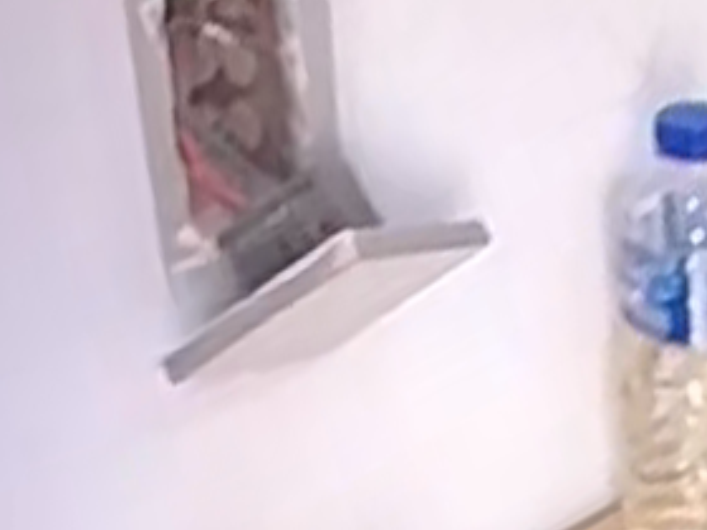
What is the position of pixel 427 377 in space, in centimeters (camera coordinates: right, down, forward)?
(3.4, 5.1, 85.1)

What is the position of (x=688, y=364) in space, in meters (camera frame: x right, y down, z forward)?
(0.144, 0.043, 0.809)

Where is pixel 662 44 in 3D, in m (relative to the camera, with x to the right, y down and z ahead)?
(0.156, -0.112, 0.941)

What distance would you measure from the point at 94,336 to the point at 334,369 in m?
0.16

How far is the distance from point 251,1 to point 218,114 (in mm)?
60

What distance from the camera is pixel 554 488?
0.94 m

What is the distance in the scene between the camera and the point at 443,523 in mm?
896

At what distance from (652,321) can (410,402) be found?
115mm

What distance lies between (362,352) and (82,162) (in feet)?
0.72

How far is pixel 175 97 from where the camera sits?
77.9cm

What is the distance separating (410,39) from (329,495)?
0.21m

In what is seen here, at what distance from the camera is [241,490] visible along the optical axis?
0.80m

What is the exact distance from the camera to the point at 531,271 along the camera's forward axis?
883 mm

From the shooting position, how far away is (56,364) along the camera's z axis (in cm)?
64.9

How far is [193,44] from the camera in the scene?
797mm

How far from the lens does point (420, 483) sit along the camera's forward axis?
87.7 cm

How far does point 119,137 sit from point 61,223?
4.39 inches

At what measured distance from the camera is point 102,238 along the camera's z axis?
2.160 ft
